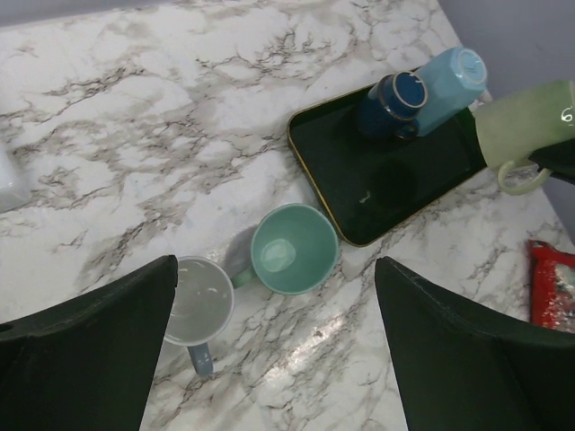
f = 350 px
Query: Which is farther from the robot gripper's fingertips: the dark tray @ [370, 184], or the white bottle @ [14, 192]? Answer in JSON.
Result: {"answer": "dark tray"}
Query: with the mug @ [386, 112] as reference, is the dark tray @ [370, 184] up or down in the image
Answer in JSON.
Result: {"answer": "down"}
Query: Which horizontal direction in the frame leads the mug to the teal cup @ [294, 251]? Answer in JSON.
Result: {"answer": "left"}
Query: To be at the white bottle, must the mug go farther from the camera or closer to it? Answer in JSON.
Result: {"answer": "closer"}
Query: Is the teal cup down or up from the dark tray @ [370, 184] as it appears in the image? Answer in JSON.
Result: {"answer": "down"}
